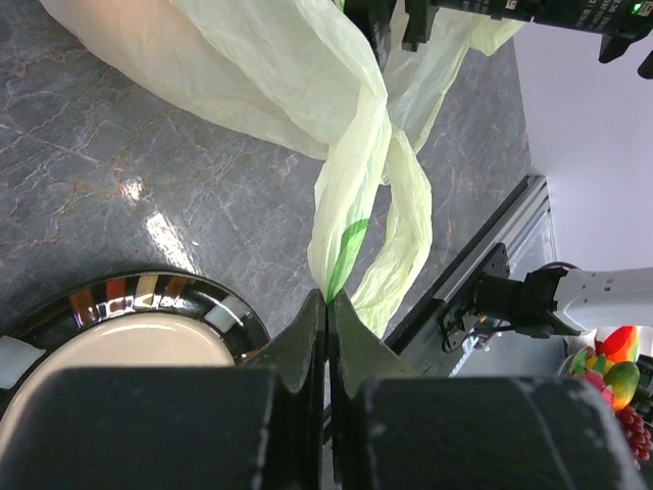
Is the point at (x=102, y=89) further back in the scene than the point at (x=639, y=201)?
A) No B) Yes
A)
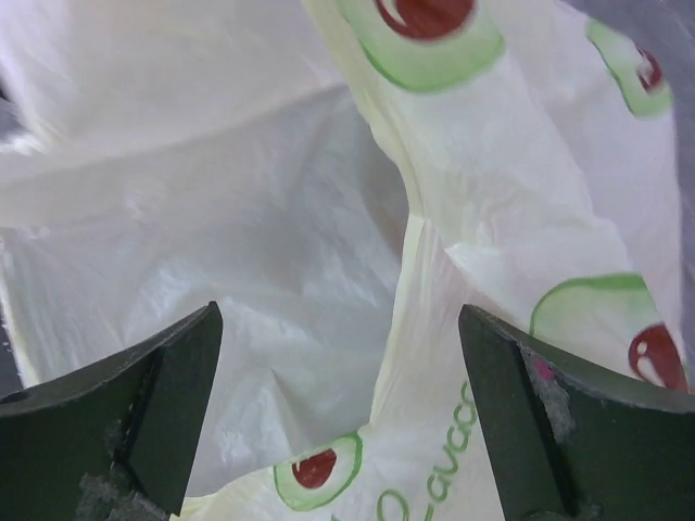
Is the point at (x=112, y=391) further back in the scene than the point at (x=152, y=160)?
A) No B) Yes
A)
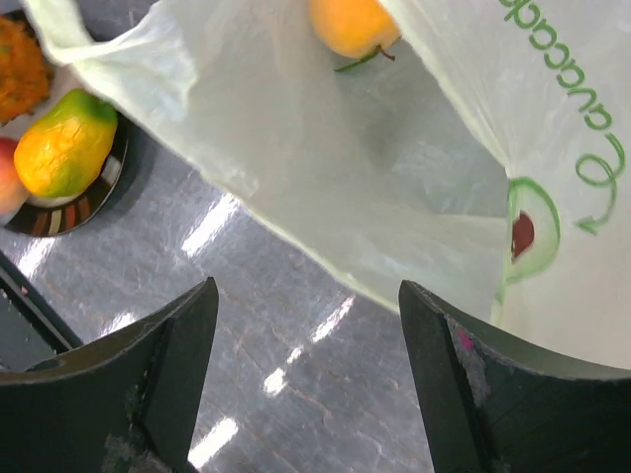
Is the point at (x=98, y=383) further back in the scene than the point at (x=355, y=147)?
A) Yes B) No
B)
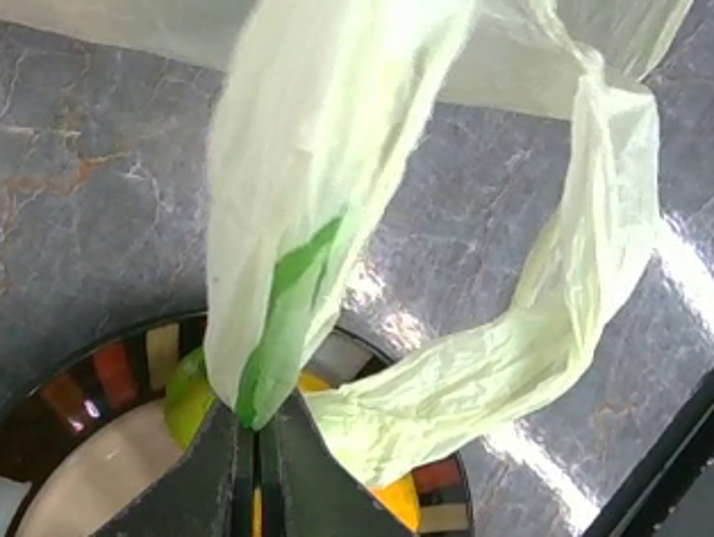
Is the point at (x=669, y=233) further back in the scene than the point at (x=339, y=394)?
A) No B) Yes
B)
